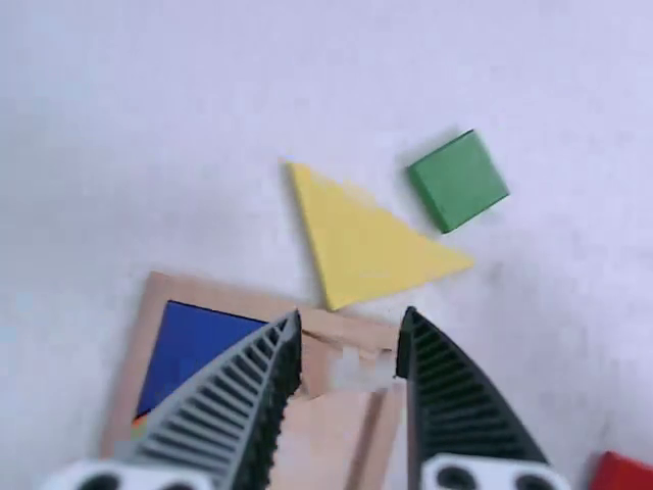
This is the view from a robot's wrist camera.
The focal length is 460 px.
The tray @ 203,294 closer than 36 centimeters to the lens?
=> Yes
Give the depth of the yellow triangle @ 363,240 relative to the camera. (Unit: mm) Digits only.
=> 196
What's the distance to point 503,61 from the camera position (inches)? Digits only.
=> 8.1
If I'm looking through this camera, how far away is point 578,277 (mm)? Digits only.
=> 208
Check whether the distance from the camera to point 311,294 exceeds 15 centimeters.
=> Yes
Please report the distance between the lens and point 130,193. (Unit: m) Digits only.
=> 0.192
